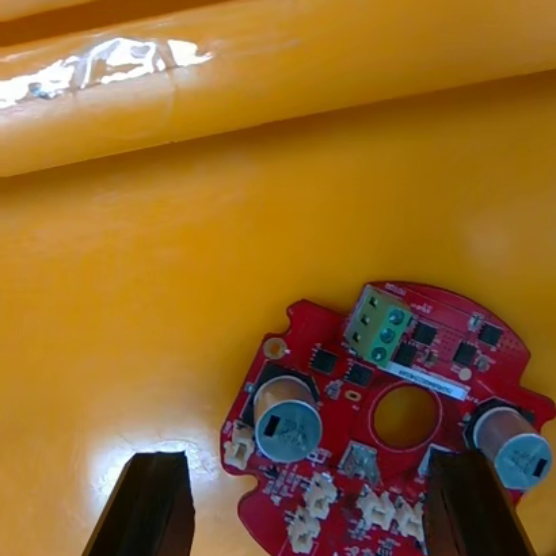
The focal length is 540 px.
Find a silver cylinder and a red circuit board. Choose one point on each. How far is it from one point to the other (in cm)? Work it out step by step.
Silver cylinder: at (285, 421), depth ≈ 12.6 cm
Red circuit board: at (345, 411), depth ≈ 14.5 cm
Difference in the image plane ≈ 1.6 cm
Depth difference = 14.5 − 12.6 = 1.9 cm
Total distance = √(difference in the image plane² + depth difference²) = √(1.6² + 1.9²) = 2.5 cm
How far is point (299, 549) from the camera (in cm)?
14.1
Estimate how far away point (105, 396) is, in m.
0.15
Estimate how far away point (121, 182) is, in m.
0.13
